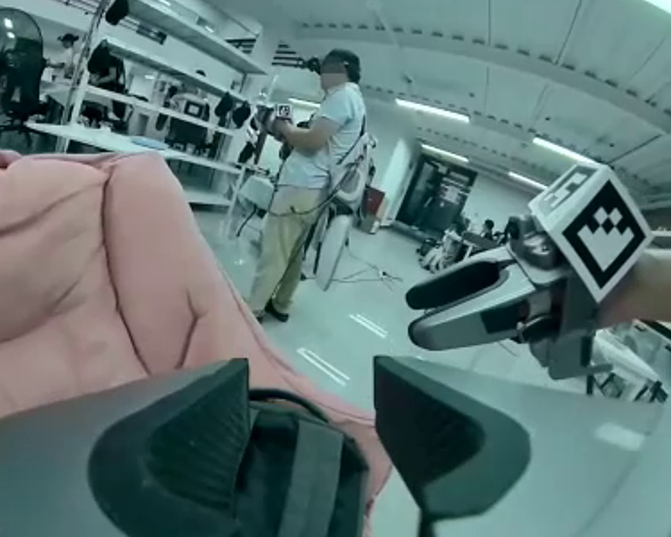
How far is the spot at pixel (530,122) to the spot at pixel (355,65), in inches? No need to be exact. roughly 150 inches
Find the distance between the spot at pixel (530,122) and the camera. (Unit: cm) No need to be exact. roughly 332 centimeters
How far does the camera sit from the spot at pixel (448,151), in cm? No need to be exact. roughly 478 centimeters
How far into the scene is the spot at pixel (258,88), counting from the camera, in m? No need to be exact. roughly 2.88 meters
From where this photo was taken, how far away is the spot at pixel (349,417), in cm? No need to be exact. roughly 44 centimeters
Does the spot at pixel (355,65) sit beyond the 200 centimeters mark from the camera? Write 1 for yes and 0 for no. 0
